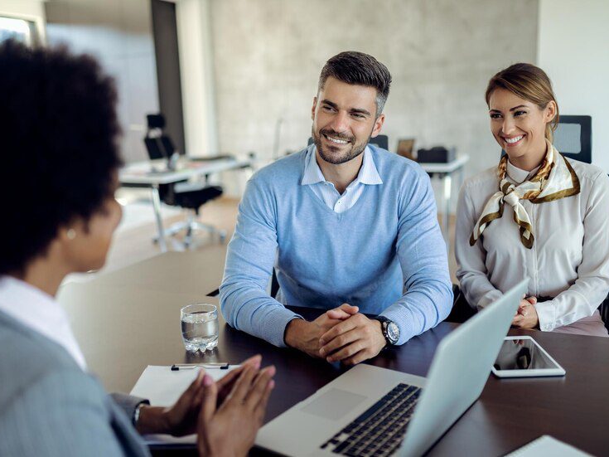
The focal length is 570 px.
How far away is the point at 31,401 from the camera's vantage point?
510 millimetres

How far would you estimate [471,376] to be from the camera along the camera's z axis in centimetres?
87

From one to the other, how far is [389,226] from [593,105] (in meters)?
4.81

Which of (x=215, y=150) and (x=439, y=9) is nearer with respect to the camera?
(x=439, y=9)

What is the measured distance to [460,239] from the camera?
6.37ft

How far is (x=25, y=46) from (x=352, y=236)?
1.14m

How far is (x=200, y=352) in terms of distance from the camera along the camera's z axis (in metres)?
1.27

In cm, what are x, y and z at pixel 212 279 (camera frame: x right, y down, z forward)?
(-32, 17, 195)

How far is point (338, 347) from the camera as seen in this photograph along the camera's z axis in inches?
46.1

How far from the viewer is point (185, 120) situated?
7826 mm

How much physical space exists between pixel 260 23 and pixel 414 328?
6.66 metres

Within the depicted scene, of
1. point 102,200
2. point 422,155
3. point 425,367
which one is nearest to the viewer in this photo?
point 102,200

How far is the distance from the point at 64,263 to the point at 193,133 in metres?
7.40

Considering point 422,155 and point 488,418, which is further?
point 422,155

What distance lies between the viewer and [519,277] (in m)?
1.84

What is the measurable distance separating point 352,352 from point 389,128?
5.87m

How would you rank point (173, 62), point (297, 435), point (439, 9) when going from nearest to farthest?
point (297, 435), point (439, 9), point (173, 62)

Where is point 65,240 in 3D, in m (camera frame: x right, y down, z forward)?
(-0.27, 0.01, 0.64)

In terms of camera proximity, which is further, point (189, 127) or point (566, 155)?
point (189, 127)

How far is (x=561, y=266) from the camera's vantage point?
182cm

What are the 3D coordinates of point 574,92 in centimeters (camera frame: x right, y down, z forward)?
(265, -133, 554)

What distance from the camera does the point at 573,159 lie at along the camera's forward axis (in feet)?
6.42

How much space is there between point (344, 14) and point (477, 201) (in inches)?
212
